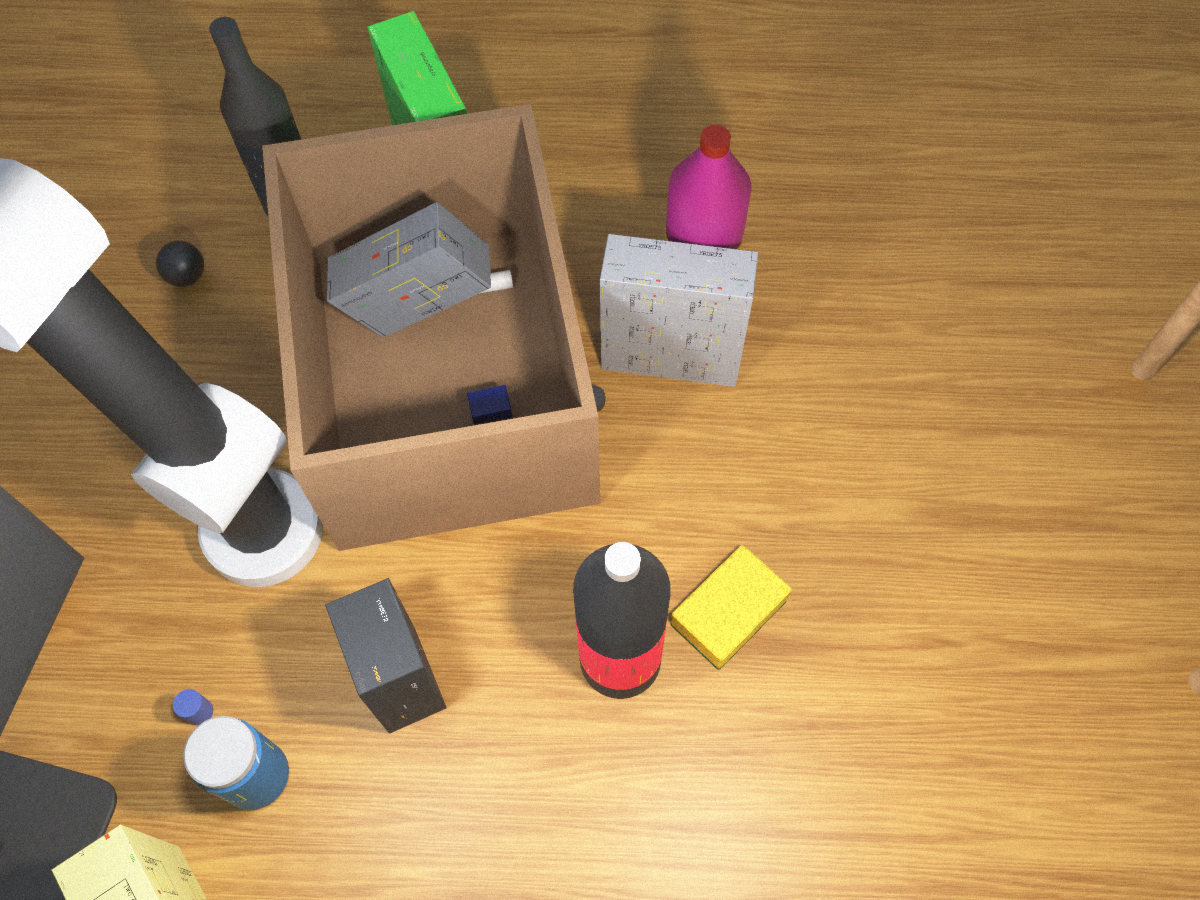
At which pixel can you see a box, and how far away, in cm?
(409,271), 133.0 cm

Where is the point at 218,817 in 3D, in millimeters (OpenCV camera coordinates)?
(-390, 375, 1206)

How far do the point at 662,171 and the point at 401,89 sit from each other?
37.4cm

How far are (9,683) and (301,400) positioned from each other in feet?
1.245

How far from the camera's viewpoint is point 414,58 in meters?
1.366

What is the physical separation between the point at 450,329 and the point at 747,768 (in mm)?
627

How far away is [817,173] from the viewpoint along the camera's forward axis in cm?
154.9

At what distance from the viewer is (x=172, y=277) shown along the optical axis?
144.3 centimetres

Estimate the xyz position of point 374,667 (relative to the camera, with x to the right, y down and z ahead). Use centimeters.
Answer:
(-21.0, 20.3, 110.0)

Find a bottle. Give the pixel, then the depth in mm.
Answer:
(621, 618), 1031 mm

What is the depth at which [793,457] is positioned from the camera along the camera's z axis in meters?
1.373

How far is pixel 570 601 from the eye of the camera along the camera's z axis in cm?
130.1

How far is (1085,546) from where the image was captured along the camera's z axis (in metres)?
1.322

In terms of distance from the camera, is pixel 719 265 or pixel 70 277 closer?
pixel 70 277

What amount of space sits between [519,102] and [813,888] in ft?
3.465

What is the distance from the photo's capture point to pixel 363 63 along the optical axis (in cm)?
163.8

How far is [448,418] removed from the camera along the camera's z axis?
4.580 feet

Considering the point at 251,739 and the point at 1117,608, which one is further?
the point at 1117,608

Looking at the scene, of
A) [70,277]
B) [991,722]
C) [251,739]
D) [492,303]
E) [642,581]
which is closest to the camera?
[70,277]
